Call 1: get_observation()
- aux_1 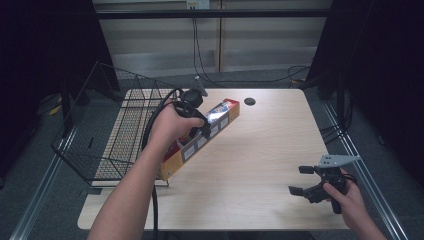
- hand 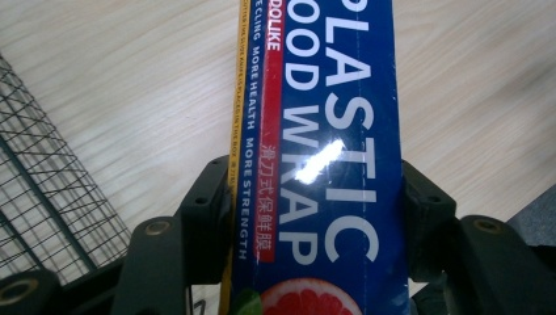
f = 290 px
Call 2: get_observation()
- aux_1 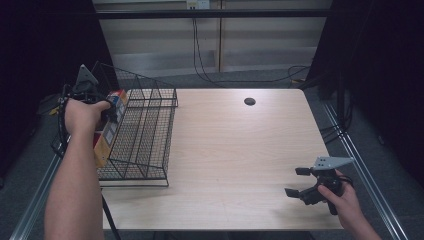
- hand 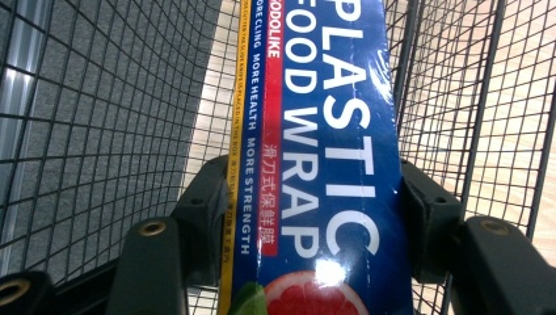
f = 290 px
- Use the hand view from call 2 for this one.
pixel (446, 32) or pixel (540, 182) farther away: pixel (446, 32)
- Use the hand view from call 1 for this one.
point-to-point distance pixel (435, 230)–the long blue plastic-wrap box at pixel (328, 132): 0.038m
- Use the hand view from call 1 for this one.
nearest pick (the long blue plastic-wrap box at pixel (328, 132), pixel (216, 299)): the long blue plastic-wrap box at pixel (328, 132)
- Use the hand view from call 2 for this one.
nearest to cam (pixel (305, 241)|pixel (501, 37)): pixel (305, 241)
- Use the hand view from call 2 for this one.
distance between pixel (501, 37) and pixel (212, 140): 0.328m
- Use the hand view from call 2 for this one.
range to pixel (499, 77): 0.303m
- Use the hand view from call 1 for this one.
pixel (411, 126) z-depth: 0.308m
